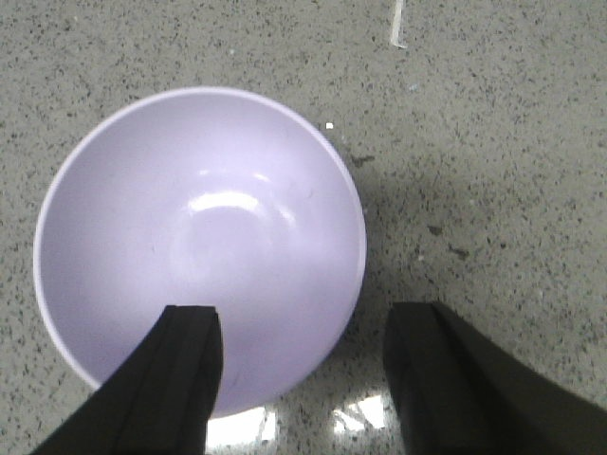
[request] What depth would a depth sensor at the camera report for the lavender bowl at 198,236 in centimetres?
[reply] about 24.1cm
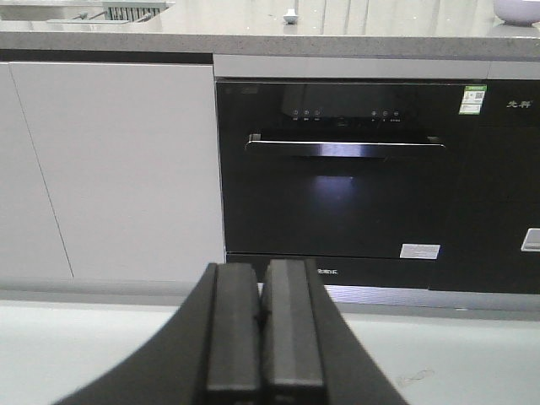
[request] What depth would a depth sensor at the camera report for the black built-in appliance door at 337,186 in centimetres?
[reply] about 101.6cm
